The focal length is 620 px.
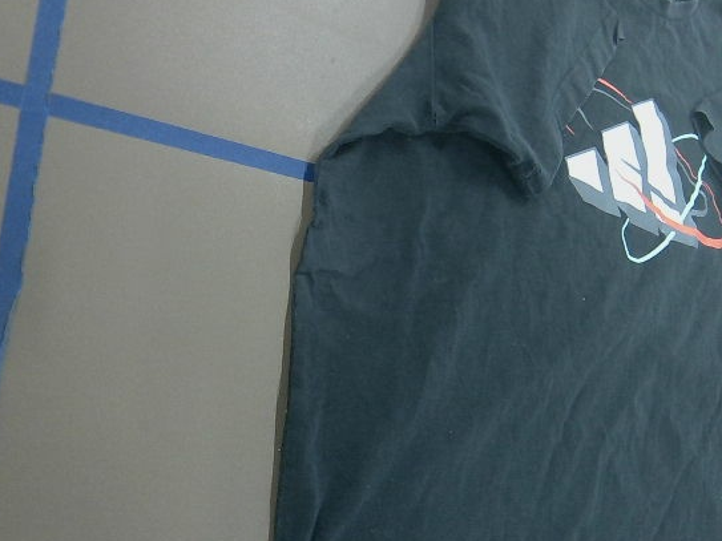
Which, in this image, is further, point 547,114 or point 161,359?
point 547,114

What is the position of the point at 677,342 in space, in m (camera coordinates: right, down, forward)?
(0.242, 0.055, 0.471)

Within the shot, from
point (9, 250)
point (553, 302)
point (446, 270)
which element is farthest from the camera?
point (553, 302)

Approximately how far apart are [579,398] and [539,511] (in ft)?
0.255

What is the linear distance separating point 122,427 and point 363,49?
0.230m

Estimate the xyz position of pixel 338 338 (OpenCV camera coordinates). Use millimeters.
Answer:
(-11, 34, 308)

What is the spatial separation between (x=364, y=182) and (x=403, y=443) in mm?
138

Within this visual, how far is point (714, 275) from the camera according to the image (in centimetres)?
51.5

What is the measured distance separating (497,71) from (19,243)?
288 mm

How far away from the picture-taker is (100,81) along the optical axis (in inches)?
10.30

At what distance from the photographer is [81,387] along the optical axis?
0.798 ft

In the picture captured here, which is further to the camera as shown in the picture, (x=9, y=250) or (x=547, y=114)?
(x=547, y=114)

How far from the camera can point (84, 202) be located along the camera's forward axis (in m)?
0.252

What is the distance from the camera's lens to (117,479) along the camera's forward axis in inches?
9.69

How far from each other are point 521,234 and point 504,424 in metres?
0.118

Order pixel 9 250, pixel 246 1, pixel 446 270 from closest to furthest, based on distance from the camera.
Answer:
pixel 9 250
pixel 246 1
pixel 446 270

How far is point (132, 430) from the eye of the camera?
25.1cm

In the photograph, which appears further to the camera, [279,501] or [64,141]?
[279,501]

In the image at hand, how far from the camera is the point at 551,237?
405 millimetres

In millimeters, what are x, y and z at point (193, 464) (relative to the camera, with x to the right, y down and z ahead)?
(-71, 83, 263)

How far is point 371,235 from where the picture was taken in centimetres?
32.7

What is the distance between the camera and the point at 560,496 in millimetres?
380

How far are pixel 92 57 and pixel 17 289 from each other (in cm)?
10.2
